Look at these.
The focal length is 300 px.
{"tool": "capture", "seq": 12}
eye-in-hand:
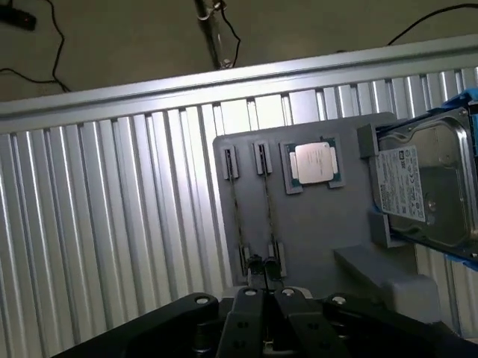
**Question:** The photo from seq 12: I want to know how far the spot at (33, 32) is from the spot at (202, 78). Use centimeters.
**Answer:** 129.9

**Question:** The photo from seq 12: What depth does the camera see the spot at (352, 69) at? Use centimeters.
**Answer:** 33.8

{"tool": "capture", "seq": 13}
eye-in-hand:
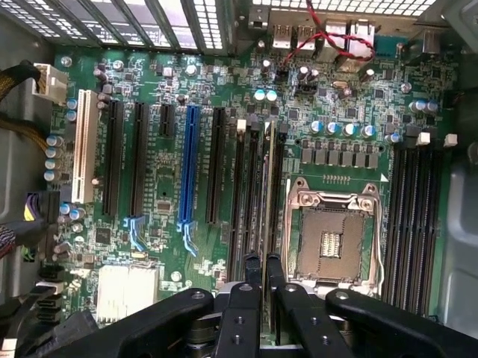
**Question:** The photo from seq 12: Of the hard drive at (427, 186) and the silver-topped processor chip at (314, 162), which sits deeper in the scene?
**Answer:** silver-topped processor chip

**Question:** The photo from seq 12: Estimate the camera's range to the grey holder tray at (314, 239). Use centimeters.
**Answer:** 32.7

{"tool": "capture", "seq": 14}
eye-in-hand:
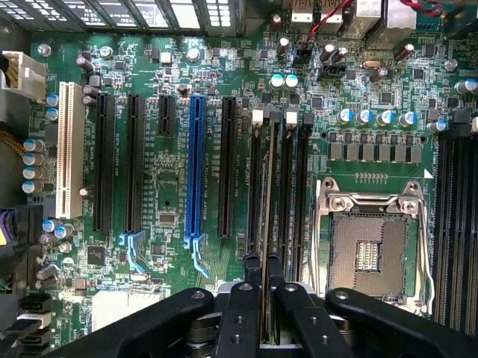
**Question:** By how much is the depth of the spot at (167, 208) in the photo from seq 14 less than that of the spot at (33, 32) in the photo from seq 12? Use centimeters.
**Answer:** 101.6

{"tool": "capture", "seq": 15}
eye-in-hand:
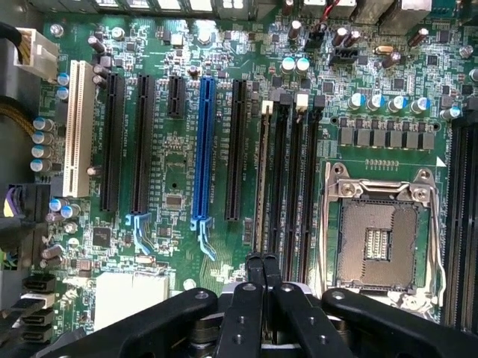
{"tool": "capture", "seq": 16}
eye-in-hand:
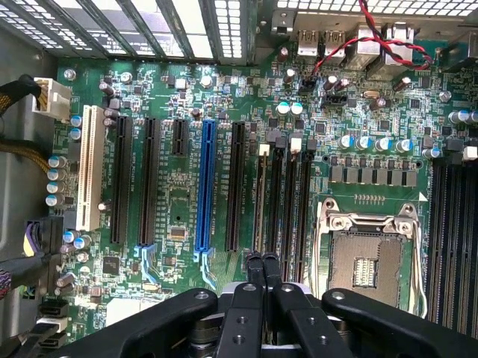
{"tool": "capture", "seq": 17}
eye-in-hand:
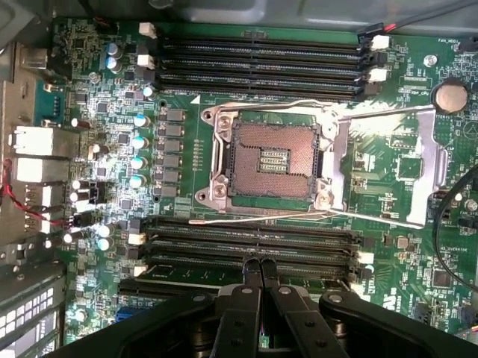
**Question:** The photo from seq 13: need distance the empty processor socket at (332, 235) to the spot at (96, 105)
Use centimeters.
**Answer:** 20.9

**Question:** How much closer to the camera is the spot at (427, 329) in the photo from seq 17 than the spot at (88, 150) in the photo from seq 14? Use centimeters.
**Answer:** 11.6

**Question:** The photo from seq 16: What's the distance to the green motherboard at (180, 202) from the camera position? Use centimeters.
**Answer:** 21.1

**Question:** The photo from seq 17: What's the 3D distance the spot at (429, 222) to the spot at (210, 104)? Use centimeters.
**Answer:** 16.8

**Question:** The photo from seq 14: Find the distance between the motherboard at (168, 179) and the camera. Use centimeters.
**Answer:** 19.6

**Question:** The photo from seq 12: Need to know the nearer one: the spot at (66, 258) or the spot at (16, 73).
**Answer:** spot at (66, 258)

